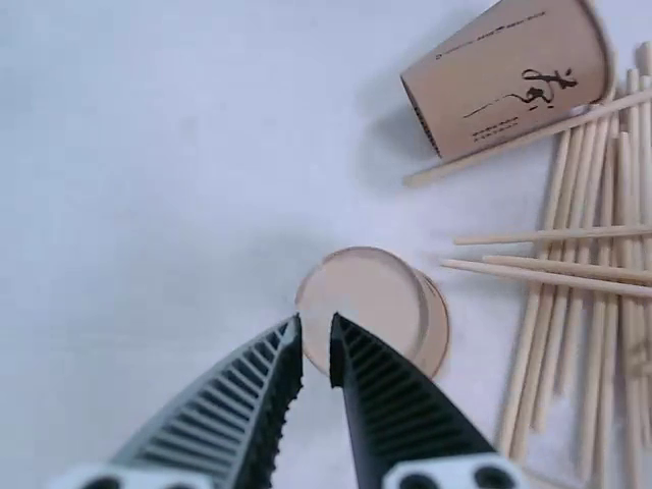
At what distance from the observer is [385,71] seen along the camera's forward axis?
0.27 meters

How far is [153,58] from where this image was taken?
0.29 metres

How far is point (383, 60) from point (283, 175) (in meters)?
0.09

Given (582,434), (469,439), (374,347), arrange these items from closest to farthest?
(469,439)
(374,347)
(582,434)

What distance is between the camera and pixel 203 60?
11.30 inches

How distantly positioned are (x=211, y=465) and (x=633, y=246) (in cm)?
22.4

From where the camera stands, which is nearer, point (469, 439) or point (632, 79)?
point (469, 439)

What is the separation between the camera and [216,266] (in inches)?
10.55

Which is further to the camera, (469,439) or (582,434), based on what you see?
(582,434)

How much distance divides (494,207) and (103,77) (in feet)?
0.83

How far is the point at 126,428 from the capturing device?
263mm

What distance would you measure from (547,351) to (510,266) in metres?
0.04

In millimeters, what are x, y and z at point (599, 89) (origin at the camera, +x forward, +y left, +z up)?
(206, -126, 66)

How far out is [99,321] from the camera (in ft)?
0.91

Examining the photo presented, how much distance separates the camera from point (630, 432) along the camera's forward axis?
0.21 meters

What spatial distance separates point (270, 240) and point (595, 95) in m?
0.17

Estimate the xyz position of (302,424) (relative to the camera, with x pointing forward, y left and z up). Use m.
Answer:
(0.246, 0.007, -0.098)

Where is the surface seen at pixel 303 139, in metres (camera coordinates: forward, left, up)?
(0.269, 0.007, 0.058)

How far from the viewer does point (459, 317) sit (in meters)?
0.24

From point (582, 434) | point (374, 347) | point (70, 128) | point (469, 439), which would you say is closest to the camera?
point (469, 439)

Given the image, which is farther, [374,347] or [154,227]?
[154,227]

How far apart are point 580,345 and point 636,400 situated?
1.24 inches

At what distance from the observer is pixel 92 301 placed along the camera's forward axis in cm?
27.9
